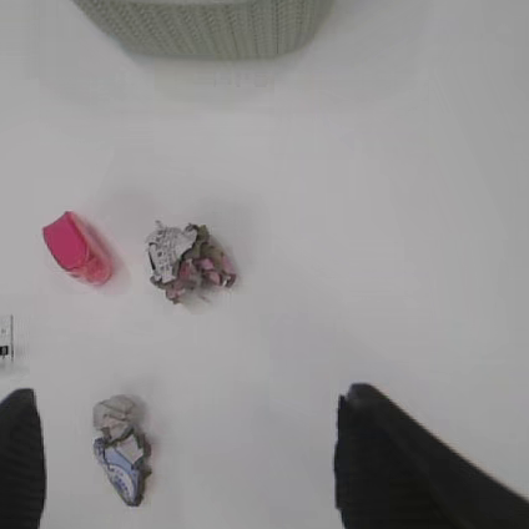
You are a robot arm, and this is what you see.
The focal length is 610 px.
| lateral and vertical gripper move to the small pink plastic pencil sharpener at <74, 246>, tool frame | left by 5.3 centimeters / down by 4.0 centimeters |
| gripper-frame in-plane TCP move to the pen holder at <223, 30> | right by 2.3 centimeters / up by 5.8 centimeters |
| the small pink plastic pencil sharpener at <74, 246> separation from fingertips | 19.7 centimeters |
